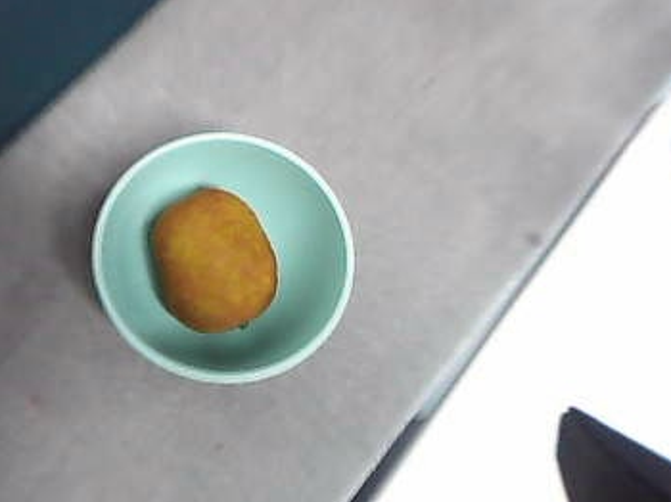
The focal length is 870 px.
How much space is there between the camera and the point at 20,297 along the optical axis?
0.424 metres

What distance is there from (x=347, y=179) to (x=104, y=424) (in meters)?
0.185

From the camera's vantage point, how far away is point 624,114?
533 mm

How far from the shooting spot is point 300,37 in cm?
50.4

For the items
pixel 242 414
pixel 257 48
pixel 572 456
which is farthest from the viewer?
pixel 257 48

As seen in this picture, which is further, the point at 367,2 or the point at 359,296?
the point at 367,2

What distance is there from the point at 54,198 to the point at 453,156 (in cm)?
22.2

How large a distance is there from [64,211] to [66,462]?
12.7cm

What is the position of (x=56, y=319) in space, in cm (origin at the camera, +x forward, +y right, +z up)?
(42.5, -13.9, -3.4)

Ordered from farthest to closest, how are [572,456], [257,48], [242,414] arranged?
[257,48] > [242,414] > [572,456]

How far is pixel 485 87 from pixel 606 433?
16.74 inches

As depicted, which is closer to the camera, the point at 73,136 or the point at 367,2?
the point at 73,136

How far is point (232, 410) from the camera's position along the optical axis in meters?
0.432

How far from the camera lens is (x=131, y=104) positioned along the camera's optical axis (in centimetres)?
46.9

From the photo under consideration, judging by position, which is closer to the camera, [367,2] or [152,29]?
[152,29]

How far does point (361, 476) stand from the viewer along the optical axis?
0.435 metres

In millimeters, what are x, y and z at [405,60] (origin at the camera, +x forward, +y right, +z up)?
(513, 41, 112)

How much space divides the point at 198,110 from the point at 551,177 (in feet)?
0.669

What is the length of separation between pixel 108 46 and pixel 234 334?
17.9cm

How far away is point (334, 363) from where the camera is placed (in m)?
0.450

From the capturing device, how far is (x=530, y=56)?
532mm

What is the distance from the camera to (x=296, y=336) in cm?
41.2

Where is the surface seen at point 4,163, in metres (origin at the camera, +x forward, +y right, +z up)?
(0.442, -0.173, 0.046)
